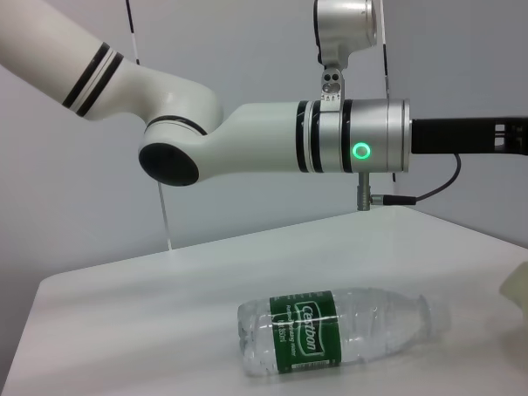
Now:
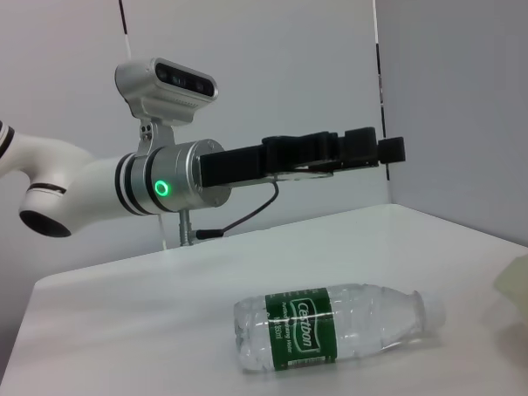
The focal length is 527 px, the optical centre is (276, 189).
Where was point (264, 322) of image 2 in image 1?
[268, 325]
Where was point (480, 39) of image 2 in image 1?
[488, 41]
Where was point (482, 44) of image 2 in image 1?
[490, 46]
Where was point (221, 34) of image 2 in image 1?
[227, 34]
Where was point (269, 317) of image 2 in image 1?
[273, 319]
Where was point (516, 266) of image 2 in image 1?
[523, 271]
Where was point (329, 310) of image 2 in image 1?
[333, 313]
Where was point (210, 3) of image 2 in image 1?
[217, 3]
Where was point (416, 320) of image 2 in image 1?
[422, 325]
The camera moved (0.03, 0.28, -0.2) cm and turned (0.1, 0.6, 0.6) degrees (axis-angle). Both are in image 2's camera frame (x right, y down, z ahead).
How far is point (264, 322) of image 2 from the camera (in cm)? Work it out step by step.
Same point in image 1: (268, 325)
Lens distortion: small
Corrected for the turn = (268, 325) rotated by (-0.1, -0.6, -0.6) degrees = (264, 326)
Shift in y = 326 - 322 = 4 px, too small to triangulate
Depth: about 43.7 cm
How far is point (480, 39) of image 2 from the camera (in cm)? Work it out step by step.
Same point in image 1: (488, 41)
Lens distortion: small
Corrected for the turn = (488, 41) rotated by (-0.1, -0.6, -0.6) degrees = (480, 40)
Shift in y = 40 - 39 = 1 px, too small to triangulate
Depth: about 66.6 cm
